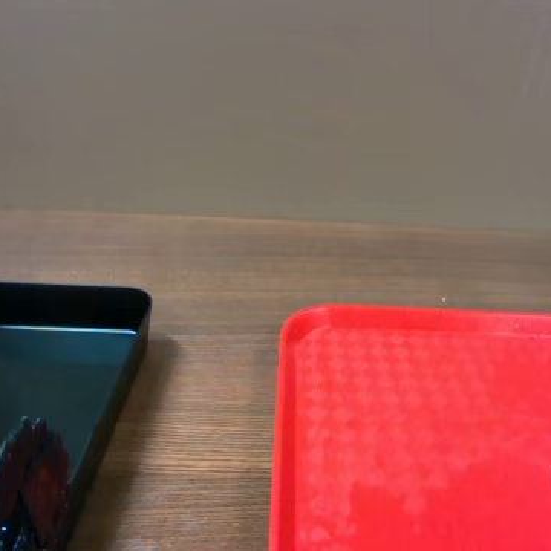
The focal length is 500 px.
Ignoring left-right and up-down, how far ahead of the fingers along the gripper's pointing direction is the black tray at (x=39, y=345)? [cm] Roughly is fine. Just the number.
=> 24
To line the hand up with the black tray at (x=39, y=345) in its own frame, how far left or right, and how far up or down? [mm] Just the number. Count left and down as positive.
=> (207, 138)
